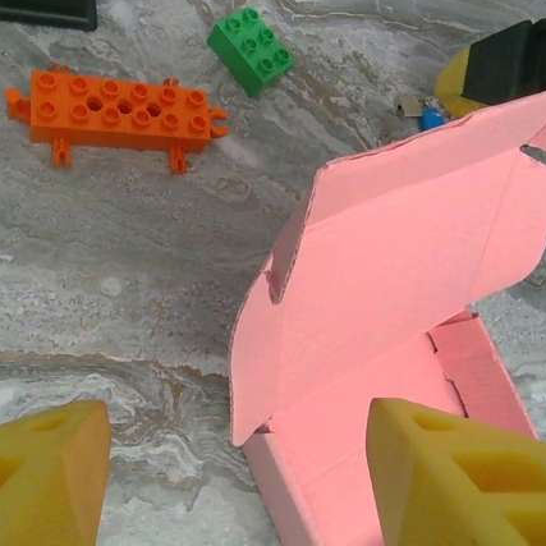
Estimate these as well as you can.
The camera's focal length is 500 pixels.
closer one (the green brick at (244,44), the lid) = lid
the green brick at (244,44) width (real) (centimetres) = 4.9
viewer distance to the orange toy brick at (72,110) (centimetres) = 25.4
